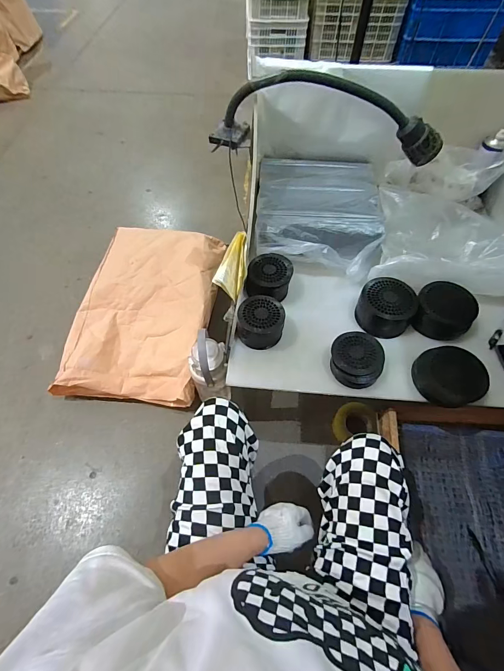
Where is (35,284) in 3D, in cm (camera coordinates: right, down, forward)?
(-86.6, -20.3, 133.4)

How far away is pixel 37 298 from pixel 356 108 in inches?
49.56

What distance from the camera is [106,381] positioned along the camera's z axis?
1030 millimetres

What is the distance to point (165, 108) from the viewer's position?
184.2 centimetres

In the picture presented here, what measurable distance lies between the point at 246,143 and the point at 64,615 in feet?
2.865

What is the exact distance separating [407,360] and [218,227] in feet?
3.404

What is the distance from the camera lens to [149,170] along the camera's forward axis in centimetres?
167.0

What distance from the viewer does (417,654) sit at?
0.459m

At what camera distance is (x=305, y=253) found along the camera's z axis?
0.788 meters

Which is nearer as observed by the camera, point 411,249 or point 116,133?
point 411,249

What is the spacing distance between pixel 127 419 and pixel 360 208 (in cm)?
89.2

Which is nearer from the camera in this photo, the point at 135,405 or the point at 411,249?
the point at 411,249

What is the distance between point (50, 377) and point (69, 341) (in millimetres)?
143

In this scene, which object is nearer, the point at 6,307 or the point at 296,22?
the point at 6,307

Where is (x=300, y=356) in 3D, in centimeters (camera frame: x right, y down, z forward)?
(10.4, 4.5, 71.6)

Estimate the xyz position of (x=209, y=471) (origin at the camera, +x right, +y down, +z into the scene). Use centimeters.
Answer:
(-7.0, 22.4, 55.0)

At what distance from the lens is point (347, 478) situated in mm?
563

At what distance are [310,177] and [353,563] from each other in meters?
0.846

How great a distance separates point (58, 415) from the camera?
1044 millimetres

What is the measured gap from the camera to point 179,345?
42.66 inches

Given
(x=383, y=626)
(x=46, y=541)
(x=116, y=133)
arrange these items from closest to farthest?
(x=383, y=626)
(x=46, y=541)
(x=116, y=133)

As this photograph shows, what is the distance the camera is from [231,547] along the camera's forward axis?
48.5 cm

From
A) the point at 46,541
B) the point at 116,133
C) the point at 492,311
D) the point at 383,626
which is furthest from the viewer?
the point at 116,133
